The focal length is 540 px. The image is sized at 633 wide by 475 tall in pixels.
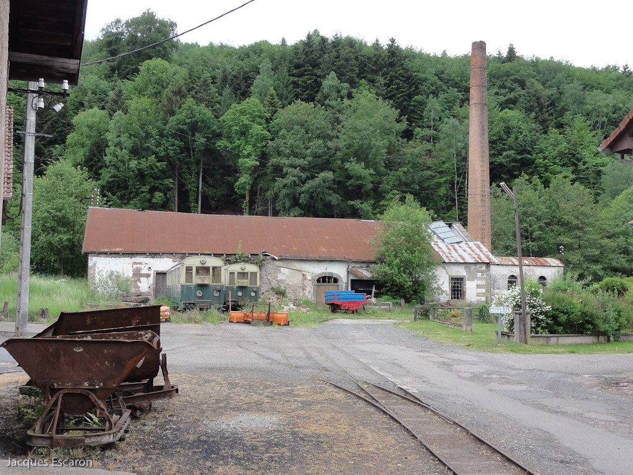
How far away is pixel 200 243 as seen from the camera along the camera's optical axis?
3238cm

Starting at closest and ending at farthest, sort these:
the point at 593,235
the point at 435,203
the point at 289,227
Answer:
the point at 289,227, the point at 593,235, the point at 435,203

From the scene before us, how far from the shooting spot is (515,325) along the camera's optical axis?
61.5 feet

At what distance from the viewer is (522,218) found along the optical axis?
47.6 metres

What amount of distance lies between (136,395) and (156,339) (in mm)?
829

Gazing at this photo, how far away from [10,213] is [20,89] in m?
37.3

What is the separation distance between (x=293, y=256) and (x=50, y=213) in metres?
18.6

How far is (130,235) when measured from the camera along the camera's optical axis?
31578mm

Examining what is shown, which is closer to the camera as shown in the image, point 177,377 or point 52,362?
point 52,362

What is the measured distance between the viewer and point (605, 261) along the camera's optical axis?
45594 mm

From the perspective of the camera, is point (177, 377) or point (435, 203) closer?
point (177, 377)

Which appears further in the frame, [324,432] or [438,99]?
[438,99]

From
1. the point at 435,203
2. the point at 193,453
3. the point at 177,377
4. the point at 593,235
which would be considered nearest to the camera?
the point at 193,453

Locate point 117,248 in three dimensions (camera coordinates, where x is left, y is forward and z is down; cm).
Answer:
(1105, 2997, 60)

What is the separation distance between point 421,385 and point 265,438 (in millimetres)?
5126

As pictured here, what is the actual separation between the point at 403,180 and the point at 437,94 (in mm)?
21781

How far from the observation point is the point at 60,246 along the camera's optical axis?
125 ft

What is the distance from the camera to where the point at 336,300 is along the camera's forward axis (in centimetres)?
2948

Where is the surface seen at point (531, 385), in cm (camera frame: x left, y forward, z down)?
(-464, 1163, 320)

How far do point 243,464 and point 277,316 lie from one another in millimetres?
17040

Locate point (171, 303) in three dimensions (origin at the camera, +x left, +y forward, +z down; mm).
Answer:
(7157, 26609, 3251)

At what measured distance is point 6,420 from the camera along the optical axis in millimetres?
7297

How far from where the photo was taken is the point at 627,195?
50.9m
